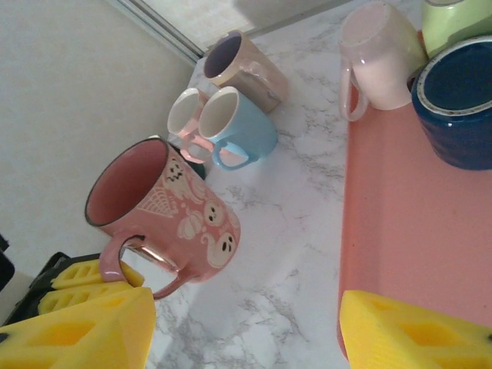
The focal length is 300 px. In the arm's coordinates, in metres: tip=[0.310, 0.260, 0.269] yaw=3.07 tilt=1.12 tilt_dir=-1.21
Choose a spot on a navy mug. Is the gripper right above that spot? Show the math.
Navy mug: at (457, 108)
Spot straight below the gripper: (443, 341)
Gap right in the picture ≈ 0.074 m
Gap up in the picture ≈ 0.153 m
Picture right, in the arm's axes = (cos(yaw), sin(yaw)) = (cos(3.07), sin(3.07)) = (-0.997, 0.072)
Picture up, in the arm's axes = (-sin(yaw), cos(yaw)) = (-0.072, -0.997)
Move = gap right * picture right + gap up * picture up = 0.074 * (-0.997, 0.072) + 0.153 * (-0.072, -0.997) = (-0.085, -0.147) m
Target = tip + move = (0.310, 0.260) + (-0.085, -0.147) = (0.225, 0.113) m
Length of the move = sqrt((-0.085)^2 + (-0.147)^2) = 0.170 m
Lined up (within 0.02 m)? 0.170 >= 0.02, so no
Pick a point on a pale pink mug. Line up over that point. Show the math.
Pale pink mug: at (380, 61)
Spot straight below the gripper: (443, 341)
Gap right in the picture ≈ 0.033 m, after correcting for the viewing angle (in raw pixels, the point is left of the landing spot)
Gap up in the picture ≈ 0.247 m
Picture right, in the arm's axes = (cos(yaw), sin(yaw)) = (cos(3.07), sin(3.07)) = (-0.997, 0.072)
Picture up, in the arm's axes = (-sin(yaw), cos(yaw)) = (-0.072, -0.997)
Move = gap right * picture right + gap up * picture up = 0.033 * (-0.997, 0.072) + 0.247 * (-0.072, -0.997) = (-0.051, -0.244) m
Target = tip + move = (0.310, 0.260) + (-0.051, -0.244) = (0.259, 0.016) m
Length of the move = sqrt((-0.051)^2 + (-0.244)^2) = 0.249 m
Lined up to begin with (within 0.02 m)? 0.249 >= 0.02, so no
